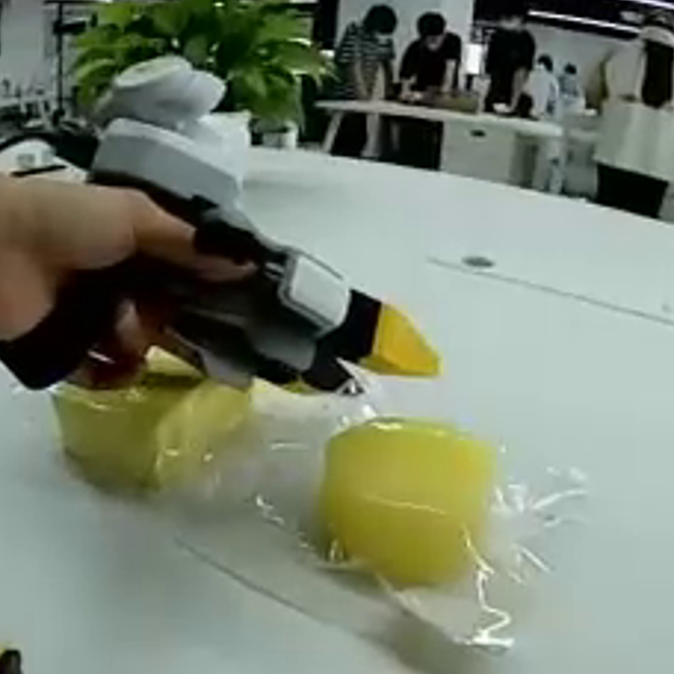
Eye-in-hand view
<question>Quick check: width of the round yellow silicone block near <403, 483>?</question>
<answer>around 0.070 m</answer>
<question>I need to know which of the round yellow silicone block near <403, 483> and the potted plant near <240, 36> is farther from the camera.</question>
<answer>the potted plant</answer>
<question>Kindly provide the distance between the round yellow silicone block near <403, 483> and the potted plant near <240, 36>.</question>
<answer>around 0.720 m</answer>
